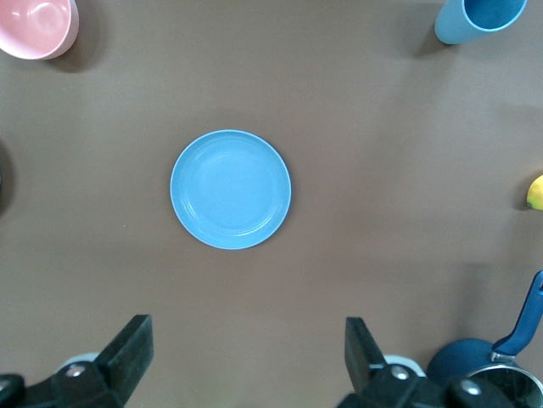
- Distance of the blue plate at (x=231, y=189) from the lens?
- Approximately 0.559 m.
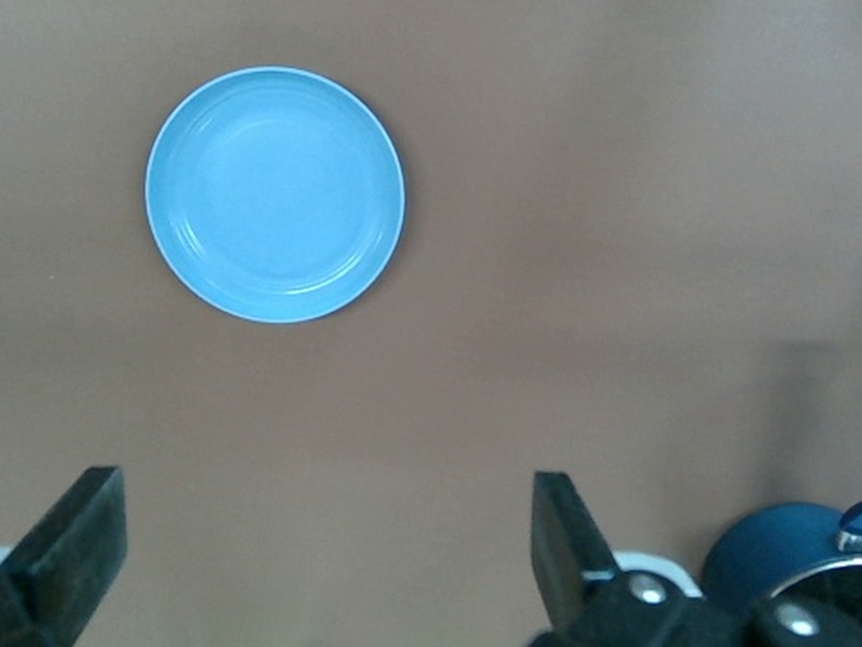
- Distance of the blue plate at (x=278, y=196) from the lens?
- Approximately 0.552 m.
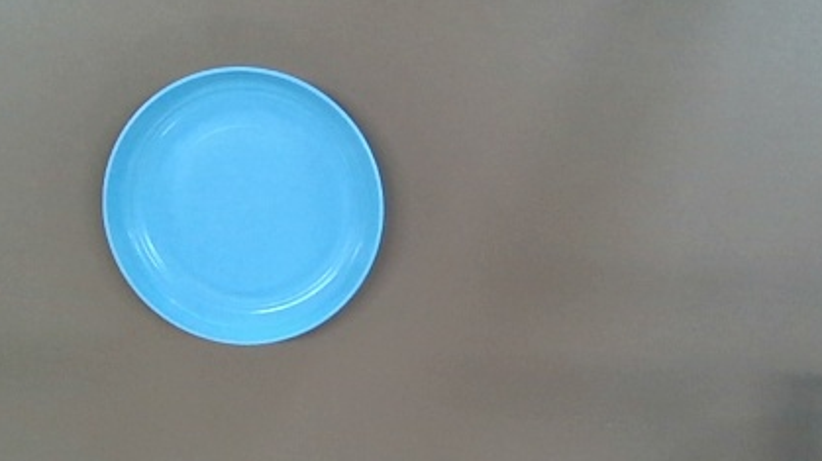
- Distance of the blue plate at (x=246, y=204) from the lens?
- Approximately 0.556 m.
